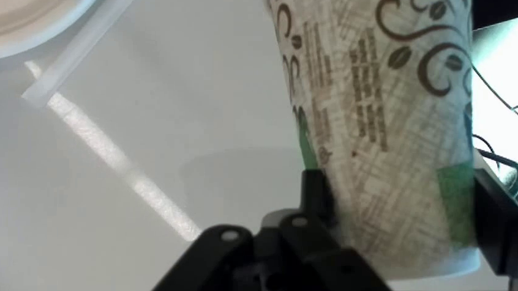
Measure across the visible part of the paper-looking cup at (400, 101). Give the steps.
Physical span ~ 6.4 cm
Edge pixels: (290, 103), (471, 101)
Apparent span = sqrt((471 - 290)**2 + (103 - 101)**2) = 181 px
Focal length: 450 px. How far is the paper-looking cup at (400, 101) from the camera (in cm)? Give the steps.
Distance = focal length * physical span / apparent span = 450 * 6.4 / 181 = 15.9 cm
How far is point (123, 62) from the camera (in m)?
0.333
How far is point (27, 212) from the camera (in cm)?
32.6
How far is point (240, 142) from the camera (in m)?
0.355
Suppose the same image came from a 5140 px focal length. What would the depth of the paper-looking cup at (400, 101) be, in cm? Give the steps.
Distance = focal length * physical span / apparent span = 5140 * 6.4 / 181 = 181.7 cm
